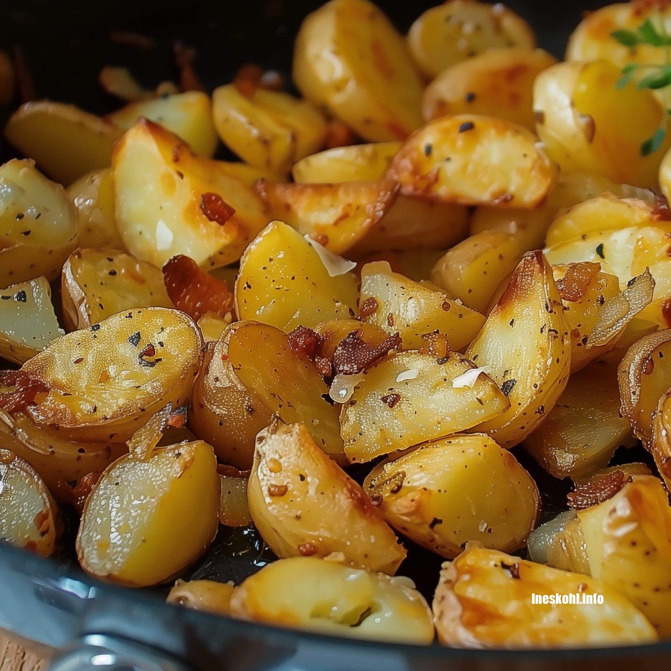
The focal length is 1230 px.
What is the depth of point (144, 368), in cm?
27.5
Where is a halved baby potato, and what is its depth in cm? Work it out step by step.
Position in the image: (335, 601)
Endpoints: (239, 587), (430, 615)
Size in the image = √((430 − 239)² + (615 − 587)²) = 193 px
Physical size ≈ 3.7 cm
Depth = focal length × physical size / size in the image = 1230 × 3.7 / 193 = 23.6 cm
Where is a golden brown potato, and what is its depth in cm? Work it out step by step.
Position in the image: (522, 623)
Endpoints: (435, 592), (653, 629)
Size in the image = √((653 − 435)² + (629 − 592)²) = 221 px
Physical size ≈ 4.2 cm
Depth = focal length × physical size / size in the image = 1230 × 4.2 / 221 = 23.4 cm
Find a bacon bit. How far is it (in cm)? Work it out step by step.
Position in the image: (195, 288)
Endpoints: (163, 266), (230, 313)
Size in the image = √((230 − 163)² + (313 − 266)²) = 82 px
Physical size ≈ 2.1 cm
Depth = focal length × physical size / size in the image = 1230 × 2.1 / 82 = 31.5 cm
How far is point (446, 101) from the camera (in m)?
0.388
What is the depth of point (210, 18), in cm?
41.4
